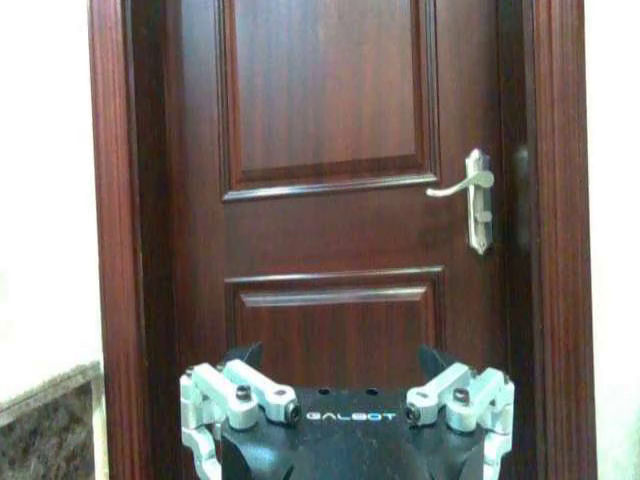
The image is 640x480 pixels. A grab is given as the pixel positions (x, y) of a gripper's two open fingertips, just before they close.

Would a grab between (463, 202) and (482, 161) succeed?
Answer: Yes

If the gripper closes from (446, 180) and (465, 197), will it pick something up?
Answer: Yes

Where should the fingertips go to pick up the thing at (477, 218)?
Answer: [[468, 219], [481, 166]]

